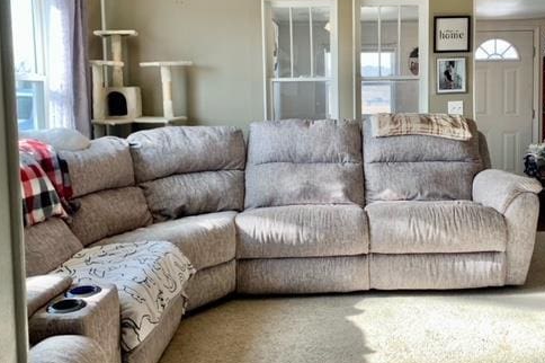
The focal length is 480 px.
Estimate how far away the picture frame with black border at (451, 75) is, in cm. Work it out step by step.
Opposite edges: (451, 57), (451, 93)
Physical span ≈ 31.5 cm
Span in pixels = 93 - 57 = 36 px
Distance = focal length · physical span / span in pixels = 480 · 31.5 / 36 = 420.0 cm
